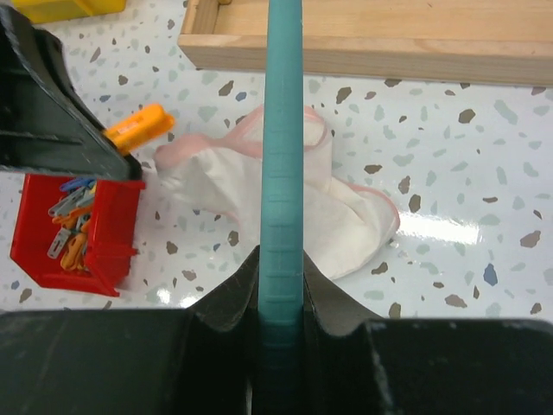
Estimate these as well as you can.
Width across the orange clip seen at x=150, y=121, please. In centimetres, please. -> About 1.9 centimetres across.
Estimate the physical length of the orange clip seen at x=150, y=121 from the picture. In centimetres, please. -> It's about 4.0 centimetres long.
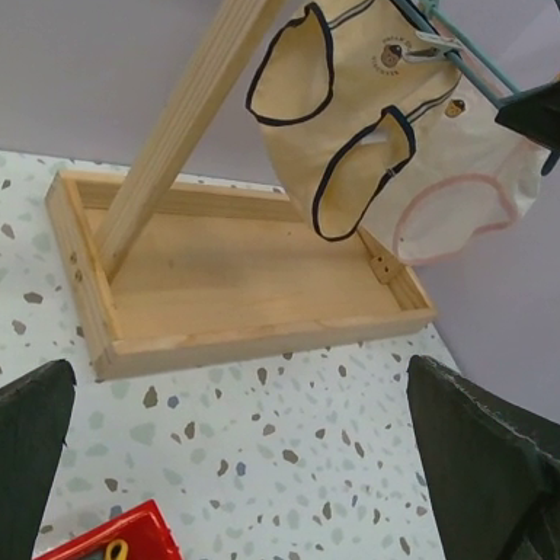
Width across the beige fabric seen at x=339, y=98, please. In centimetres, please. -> About 20.1 centimetres across.
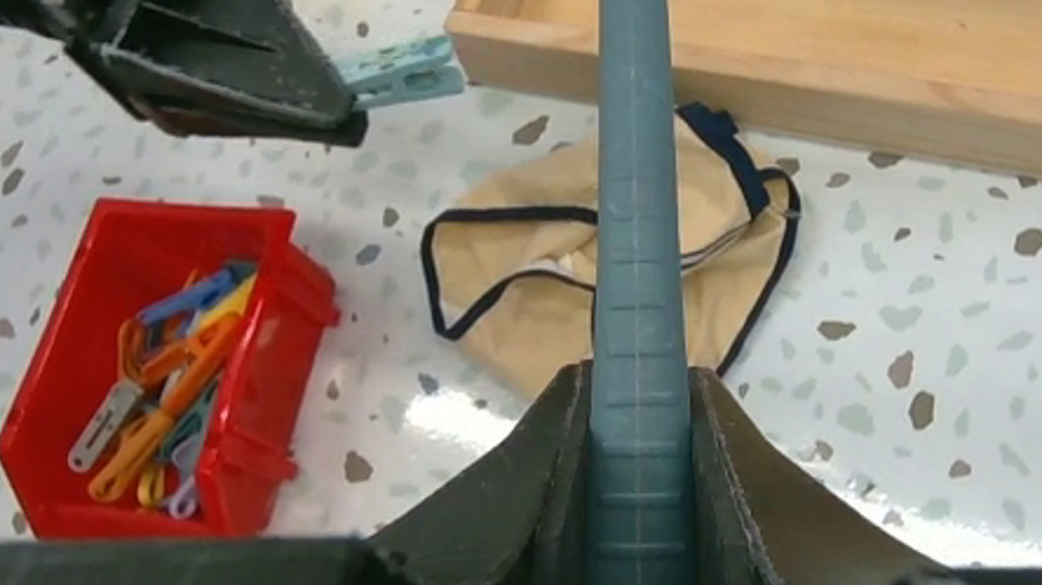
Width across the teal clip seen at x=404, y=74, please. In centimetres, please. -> About 1.9 centimetres across.
